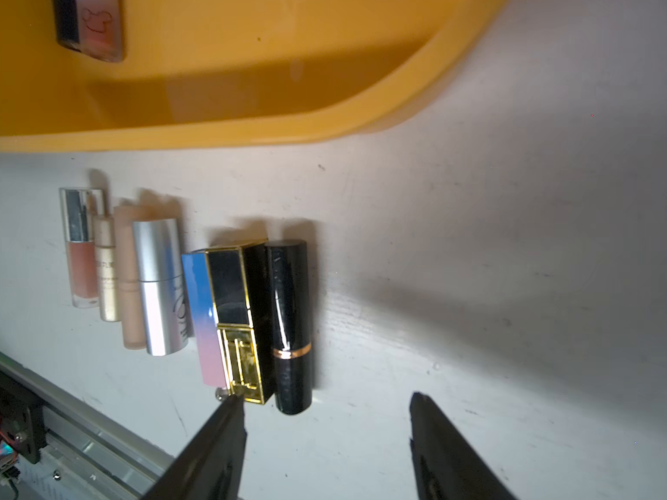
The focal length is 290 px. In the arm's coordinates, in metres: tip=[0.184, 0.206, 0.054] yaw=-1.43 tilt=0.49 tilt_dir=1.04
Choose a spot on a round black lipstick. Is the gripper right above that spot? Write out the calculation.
Round black lipstick: pixel (291, 324)
Spot straight below the gripper: (364, 341)
Gap right in the picture: about -0.030 m
Gap up in the picture: about 0.010 m
Picture right, in the arm's axes = (cos(yaw), sin(yaw)) = (cos(-1.43), sin(-1.43)) = (0.140, -0.990)
Picture up, in the arm's axes = (-sin(yaw), cos(yaw)) = (0.990, 0.140)
Move = gap right * picture right + gap up * picture up = -0.030 * (0.140, -0.990) + 0.010 * (0.990, 0.140) = (0.006, 0.031) m
Goal = tip + move = (0.184, 0.206) + (0.006, 0.031) = (0.190, 0.237) m
Distance to move = sqrt(0.006^2 + 0.031^2) = 0.032 m
Lined up (within 0.02 m)? 0.032 >= 0.02, so no
